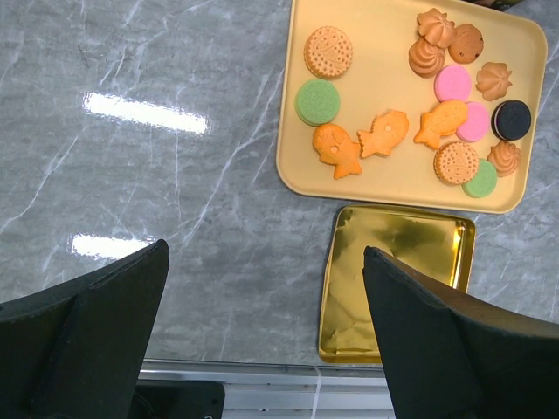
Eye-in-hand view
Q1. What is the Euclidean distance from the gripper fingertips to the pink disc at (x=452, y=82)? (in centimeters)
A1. 33.6 cm away.

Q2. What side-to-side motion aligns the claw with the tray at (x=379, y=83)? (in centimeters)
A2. Estimate: 10.9 cm right.

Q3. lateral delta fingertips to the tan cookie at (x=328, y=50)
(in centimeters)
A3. It comes to 5.2 cm right.

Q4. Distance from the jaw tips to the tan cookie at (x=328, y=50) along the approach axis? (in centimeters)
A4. About 25.0 cm, forward only.

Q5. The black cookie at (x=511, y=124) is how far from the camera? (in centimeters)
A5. Estimated at 38.7 cm.

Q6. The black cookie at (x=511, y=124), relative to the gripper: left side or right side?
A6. Hmm, right.

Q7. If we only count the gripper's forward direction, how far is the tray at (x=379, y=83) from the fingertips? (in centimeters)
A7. 25.1 cm.

